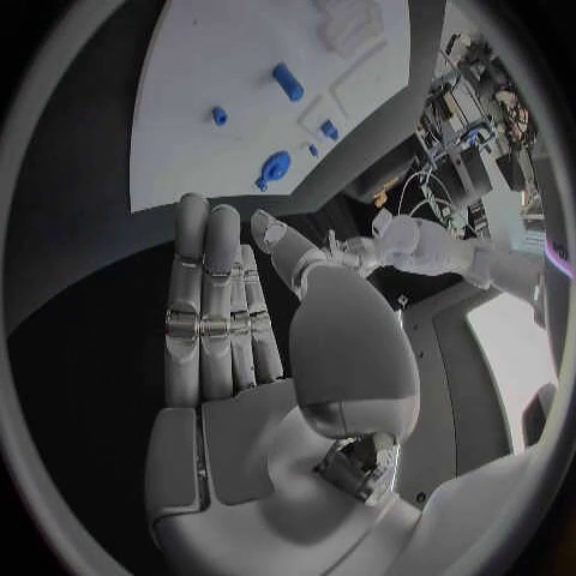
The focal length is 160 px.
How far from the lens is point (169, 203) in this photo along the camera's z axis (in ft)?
0.636

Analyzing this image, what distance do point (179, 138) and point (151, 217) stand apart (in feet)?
0.428

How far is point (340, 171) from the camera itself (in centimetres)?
49.6

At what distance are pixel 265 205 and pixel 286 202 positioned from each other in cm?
9.4

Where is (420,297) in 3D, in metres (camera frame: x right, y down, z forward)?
(2.869, 0.169, 2.664)

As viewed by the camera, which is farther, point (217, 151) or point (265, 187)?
point (265, 187)

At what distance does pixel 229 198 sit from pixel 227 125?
5.87 inches

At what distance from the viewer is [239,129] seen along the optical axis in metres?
0.166

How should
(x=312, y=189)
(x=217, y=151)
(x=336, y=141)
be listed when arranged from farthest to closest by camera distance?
(x=312, y=189) > (x=336, y=141) > (x=217, y=151)

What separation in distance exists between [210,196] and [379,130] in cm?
47.7

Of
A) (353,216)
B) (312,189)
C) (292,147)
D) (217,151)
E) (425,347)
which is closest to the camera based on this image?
(217,151)

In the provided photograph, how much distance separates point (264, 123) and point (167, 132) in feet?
0.418

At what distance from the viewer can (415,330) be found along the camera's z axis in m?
2.157

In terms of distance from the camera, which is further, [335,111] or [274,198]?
[274,198]

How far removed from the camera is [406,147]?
2.874 feet

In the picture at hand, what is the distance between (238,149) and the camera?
0.196 meters

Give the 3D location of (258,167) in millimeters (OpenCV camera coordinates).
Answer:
(-45, -173, 259)

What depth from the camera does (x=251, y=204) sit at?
1.220 feet

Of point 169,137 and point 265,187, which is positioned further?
point 265,187

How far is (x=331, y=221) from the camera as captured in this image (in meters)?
1.663

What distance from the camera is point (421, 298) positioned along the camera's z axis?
265.5cm

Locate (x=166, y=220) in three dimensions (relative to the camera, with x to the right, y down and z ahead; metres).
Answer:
(-0.208, -0.095, 0.231)

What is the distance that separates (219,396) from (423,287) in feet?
12.568
